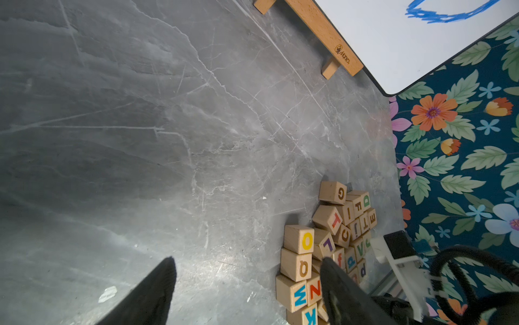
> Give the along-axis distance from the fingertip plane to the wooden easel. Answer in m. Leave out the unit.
0.250
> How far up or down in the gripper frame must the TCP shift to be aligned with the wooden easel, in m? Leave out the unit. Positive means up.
+0.131
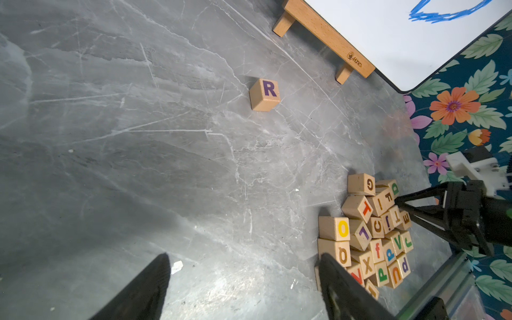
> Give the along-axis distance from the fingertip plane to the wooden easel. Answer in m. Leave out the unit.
0.271
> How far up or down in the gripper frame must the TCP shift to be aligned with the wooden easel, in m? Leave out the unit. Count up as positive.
+0.154
